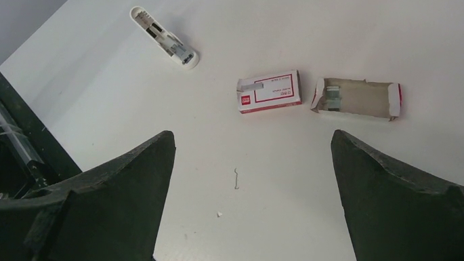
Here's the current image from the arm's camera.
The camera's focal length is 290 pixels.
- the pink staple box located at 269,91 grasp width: 1.5 inches.
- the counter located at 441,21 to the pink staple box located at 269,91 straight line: 7.5 inches.
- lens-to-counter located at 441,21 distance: 11.7 inches.
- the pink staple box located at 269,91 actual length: 2.7 inches.
